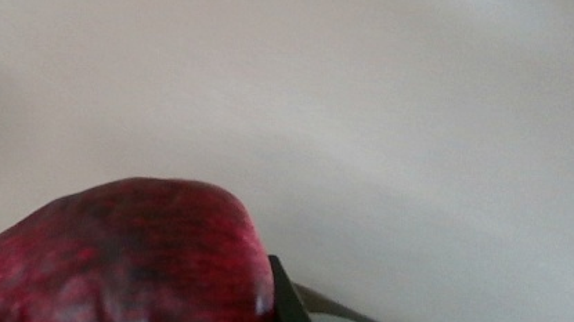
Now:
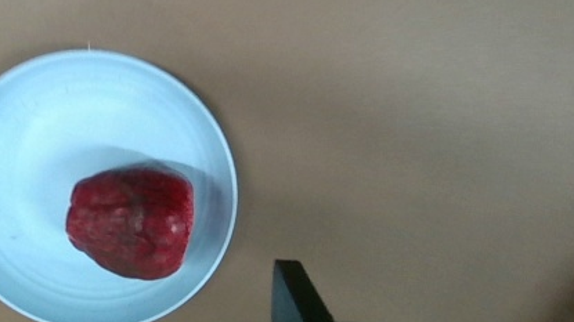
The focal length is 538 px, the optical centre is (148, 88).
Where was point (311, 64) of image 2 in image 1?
out of view
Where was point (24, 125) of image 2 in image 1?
out of view
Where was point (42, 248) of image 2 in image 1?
out of view
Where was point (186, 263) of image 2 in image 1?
out of view
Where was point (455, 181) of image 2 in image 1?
out of view
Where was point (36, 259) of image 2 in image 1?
out of view
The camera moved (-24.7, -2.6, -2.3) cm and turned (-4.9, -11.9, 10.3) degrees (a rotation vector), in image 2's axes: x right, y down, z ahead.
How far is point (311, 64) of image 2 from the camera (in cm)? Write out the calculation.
Match in image 1: out of view, so can't triangulate
Depth ~ 36.8 cm
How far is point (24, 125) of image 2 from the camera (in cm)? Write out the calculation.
Match in image 1: out of view, so can't triangulate
Depth ~ 37.3 cm
